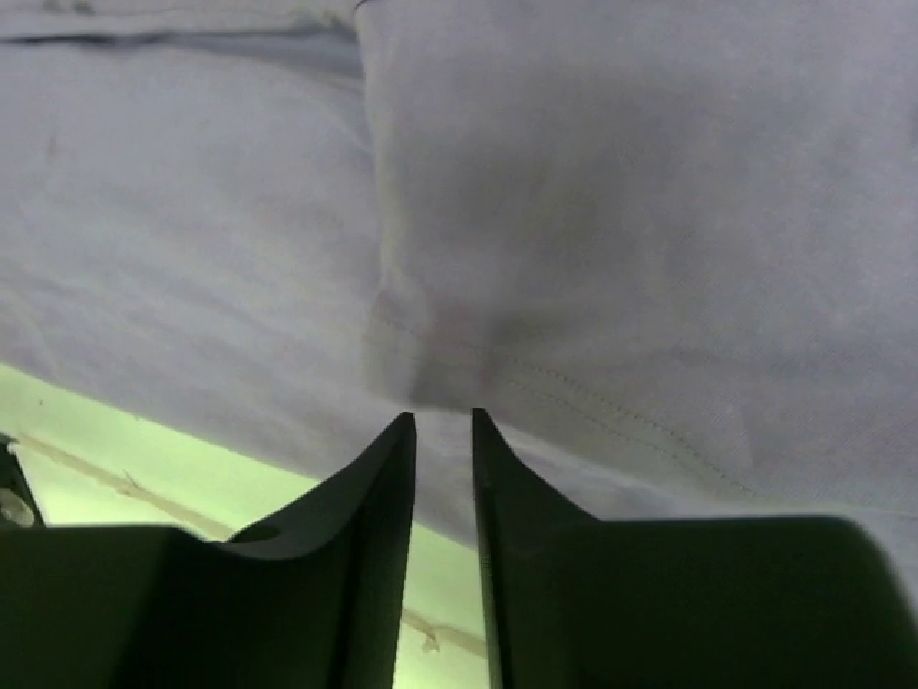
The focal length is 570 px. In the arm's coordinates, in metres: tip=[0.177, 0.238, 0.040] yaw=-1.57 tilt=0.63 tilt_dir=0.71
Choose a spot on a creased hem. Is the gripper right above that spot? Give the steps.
Creased hem: at (445, 359)
Where the gripper would land: (472, 391)
Error right in the picture ≈ -0.008 m
Error up in the picture ≈ 0.009 m
Picture right, in the arm's axes = (cos(yaw), sin(yaw)) = (cos(-1.57), sin(-1.57)) = (0.001, -1.000)
Picture up, in the arm's axes = (-sin(yaw), cos(yaw)) = (1.000, 0.001)
Move = error right · picture right + error up · picture up = -0.008 · (0.001, -1.000) + 0.009 · (1.000, 0.001) = (0.009, 0.008) m
Goal = tip + move = (0.177, 0.238) + (0.009, 0.008) = (0.186, 0.246) m
Length of the move = √(0.009² + 0.008²) = 0.012 m
Lined up (within 0.02 m)? 0.012 < 0.02, so yes
